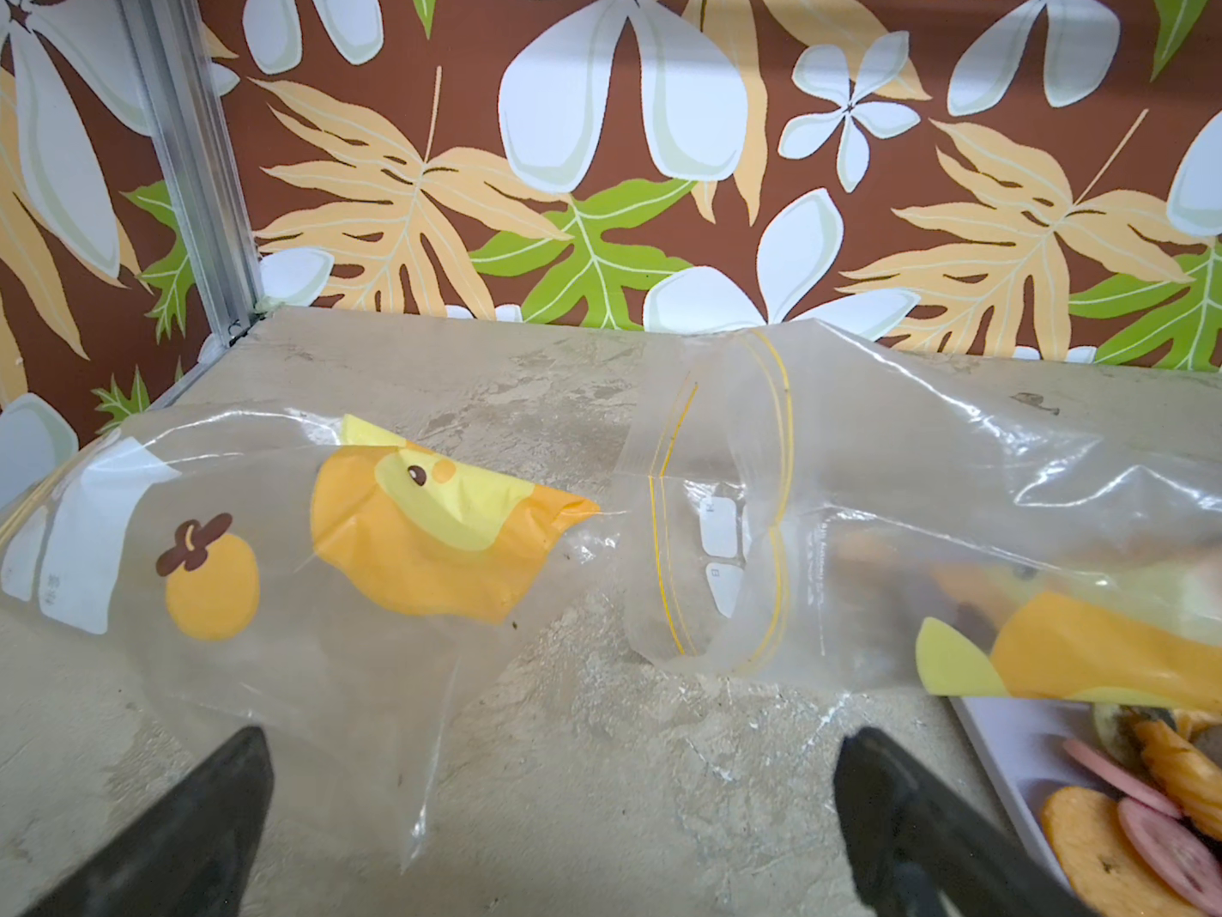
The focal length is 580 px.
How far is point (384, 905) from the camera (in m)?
0.17
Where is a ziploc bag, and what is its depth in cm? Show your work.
Location: (880, 530)
Opposite edges: (993, 695), (1009, 398)
Span in pixels = sqrt((1009 - 993)^2 + (695 - 398)^2) = 297 px
Actual span: about 9.2 cm
Depth = focal length * actual span / span in pixels = 580 * 9.2 / 297 = 18.0 cm
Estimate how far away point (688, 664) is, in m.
0.23
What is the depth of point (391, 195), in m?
0.47
